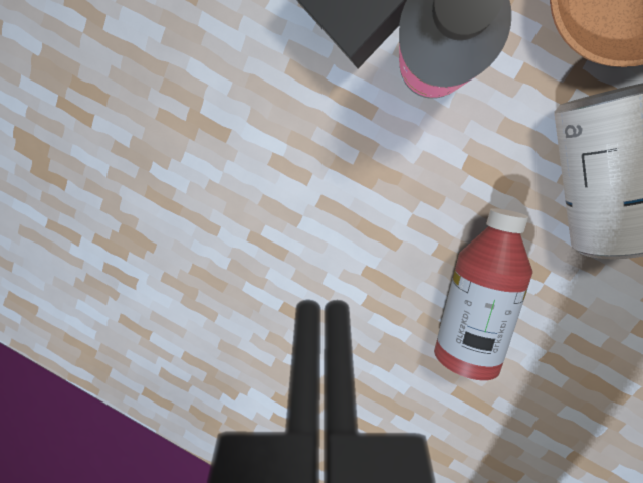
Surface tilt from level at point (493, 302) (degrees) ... 2
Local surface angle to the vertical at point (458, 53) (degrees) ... 28
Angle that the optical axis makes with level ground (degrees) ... 70
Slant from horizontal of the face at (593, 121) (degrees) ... 37
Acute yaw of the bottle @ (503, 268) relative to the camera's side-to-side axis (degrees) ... 82
